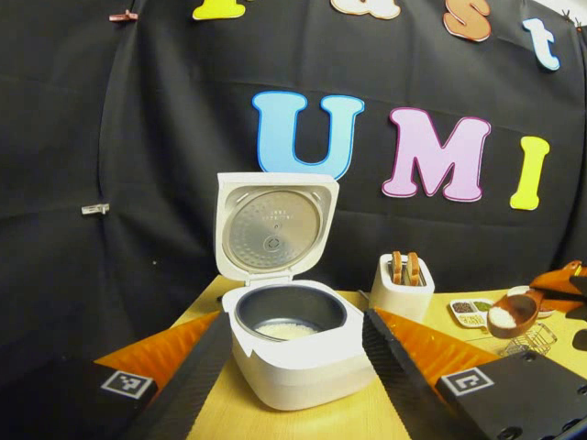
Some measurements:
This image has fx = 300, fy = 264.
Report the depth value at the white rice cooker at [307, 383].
34.9 cm
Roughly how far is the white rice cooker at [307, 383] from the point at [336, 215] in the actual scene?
61.9 cm
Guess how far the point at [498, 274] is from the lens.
94.2 cm
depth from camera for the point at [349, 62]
75.9 cm
